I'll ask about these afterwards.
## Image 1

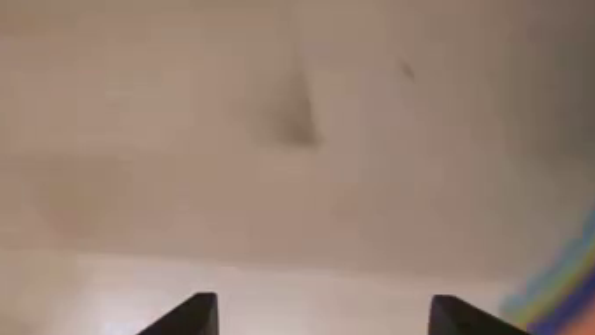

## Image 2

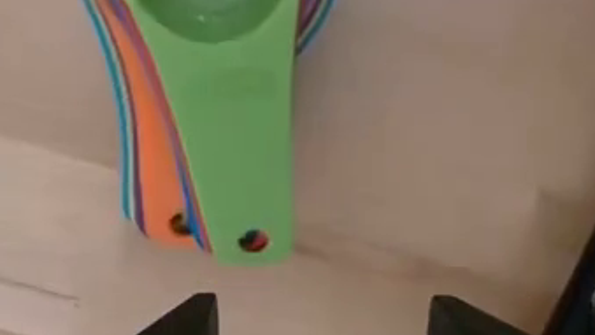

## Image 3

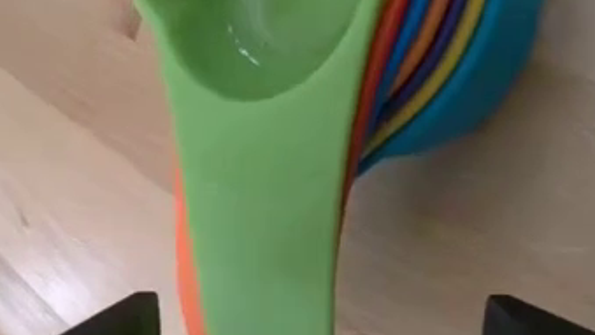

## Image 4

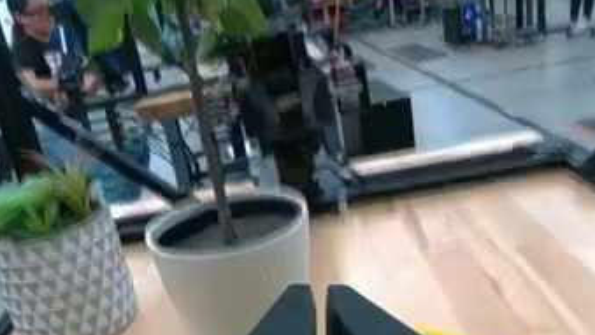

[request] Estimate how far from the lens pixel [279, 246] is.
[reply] Roughly 0.411 meters.
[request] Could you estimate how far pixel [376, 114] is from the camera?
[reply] 2.594 meters, roughly.
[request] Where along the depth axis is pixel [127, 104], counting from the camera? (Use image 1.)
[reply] It's 0.196 meters away.
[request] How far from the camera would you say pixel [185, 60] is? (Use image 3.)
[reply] Close to 0.115 meters.
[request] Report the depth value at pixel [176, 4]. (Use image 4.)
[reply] Around 0.370 meters.
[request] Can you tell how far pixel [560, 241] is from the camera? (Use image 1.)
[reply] I'd estimate 0.163 meters.
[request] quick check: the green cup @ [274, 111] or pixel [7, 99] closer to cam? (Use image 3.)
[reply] The green cup @ [274, 111] is nearer.
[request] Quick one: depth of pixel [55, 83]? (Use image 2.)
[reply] The depth is 0.239 meters.
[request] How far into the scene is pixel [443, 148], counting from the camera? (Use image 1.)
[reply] It's roughly 0.163 meters from the lens.
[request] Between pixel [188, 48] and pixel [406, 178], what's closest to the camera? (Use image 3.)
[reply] Pixel [188, 48], by the look of it.
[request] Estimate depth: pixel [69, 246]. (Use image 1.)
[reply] Roughly 0.243 meters from the viewpoint.
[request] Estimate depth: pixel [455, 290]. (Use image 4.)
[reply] Depth: 0.561 meters.
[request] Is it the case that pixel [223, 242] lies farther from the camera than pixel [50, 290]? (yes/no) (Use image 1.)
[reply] No.
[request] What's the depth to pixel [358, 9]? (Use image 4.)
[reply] I'd say 5.821 meters.
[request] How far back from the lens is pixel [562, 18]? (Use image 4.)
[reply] It's 5.819 meters away.
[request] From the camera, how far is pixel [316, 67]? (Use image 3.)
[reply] I'd estimate 0.100 meters.
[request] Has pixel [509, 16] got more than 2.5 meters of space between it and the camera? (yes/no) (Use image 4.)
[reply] Yes.
